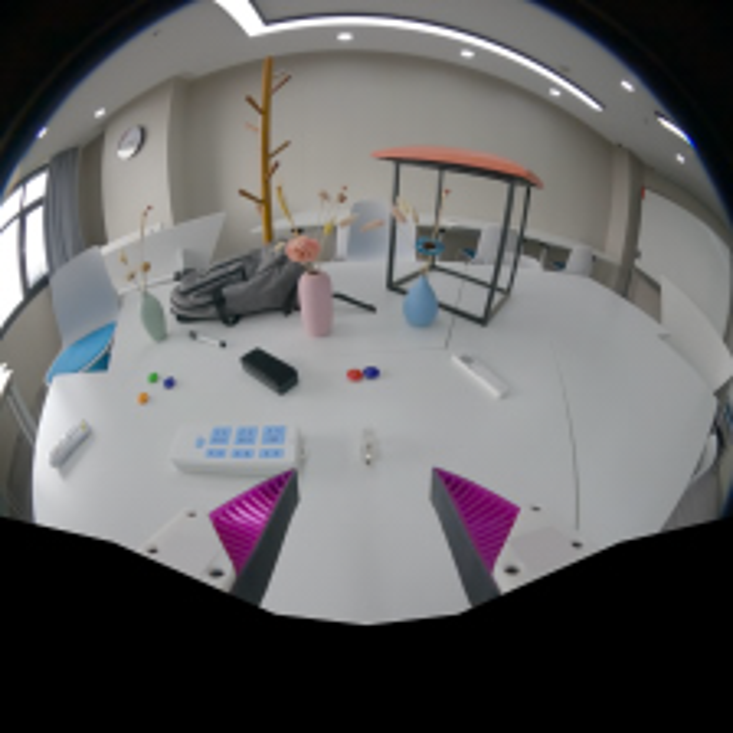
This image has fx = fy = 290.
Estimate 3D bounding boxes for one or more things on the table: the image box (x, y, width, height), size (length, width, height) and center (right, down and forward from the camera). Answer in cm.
1. white remote control: [170, 422, 131, 56], [21.9, 7.9, 3.5], [-20.6, 13.3, 39.4] cm

